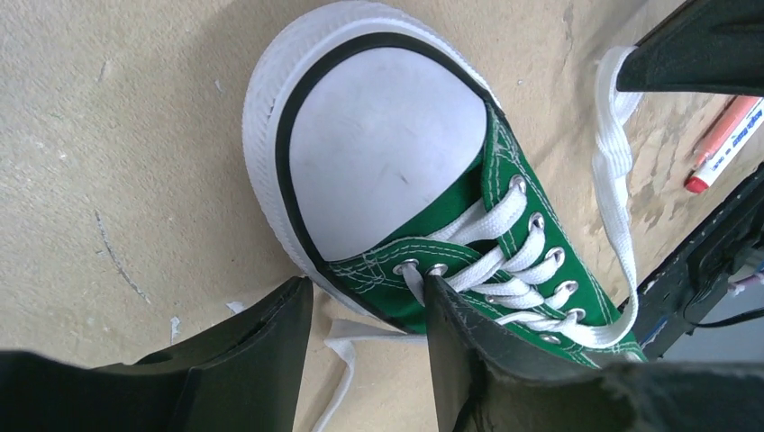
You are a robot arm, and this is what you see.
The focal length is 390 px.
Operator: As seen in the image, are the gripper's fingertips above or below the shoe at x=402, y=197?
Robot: The gripper's fingertips appear below the shoe at x=402, y=197 in the image.
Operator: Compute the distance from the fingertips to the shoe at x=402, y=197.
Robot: I'd put it at 1.8 inches.
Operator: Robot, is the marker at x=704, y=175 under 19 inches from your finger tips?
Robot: Yes.
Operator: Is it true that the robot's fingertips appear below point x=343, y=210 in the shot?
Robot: Yes.
